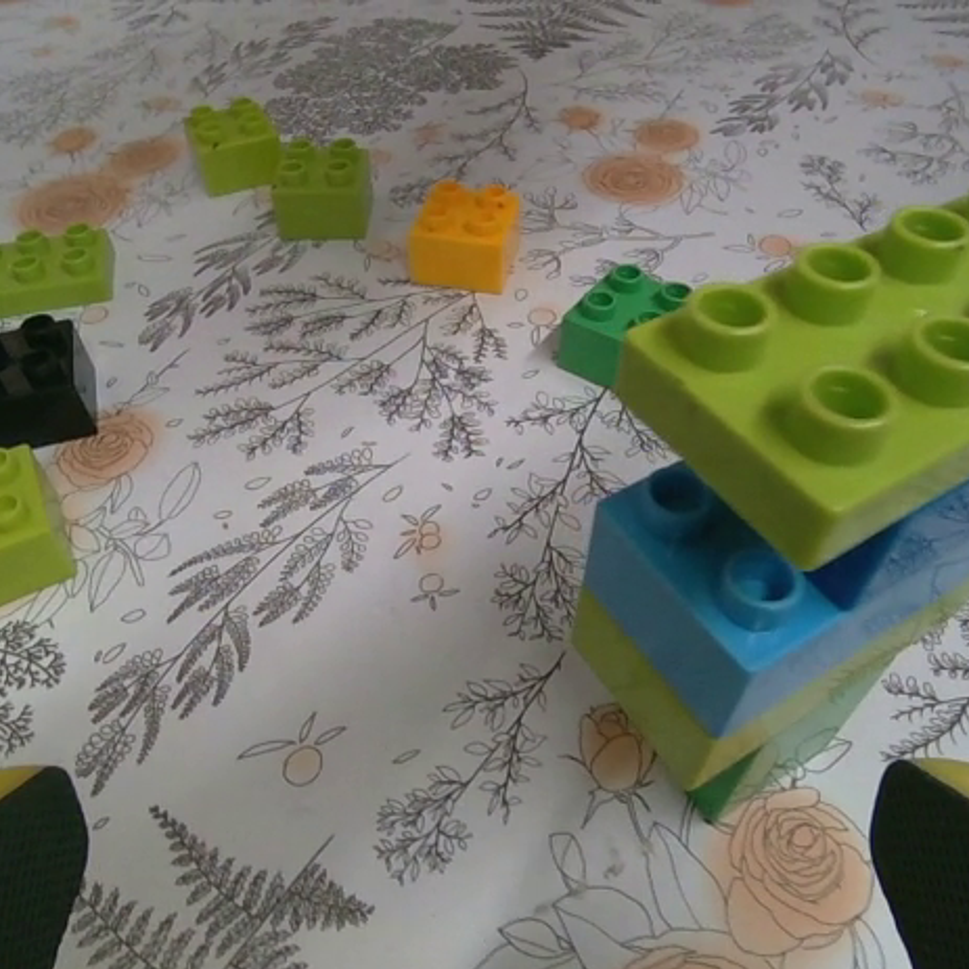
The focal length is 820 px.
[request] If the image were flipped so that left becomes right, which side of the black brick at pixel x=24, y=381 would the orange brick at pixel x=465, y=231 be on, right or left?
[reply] left
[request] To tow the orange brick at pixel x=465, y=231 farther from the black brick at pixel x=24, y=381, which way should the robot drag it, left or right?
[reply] right
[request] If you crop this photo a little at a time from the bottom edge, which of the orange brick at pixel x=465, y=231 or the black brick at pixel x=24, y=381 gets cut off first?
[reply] the black brick
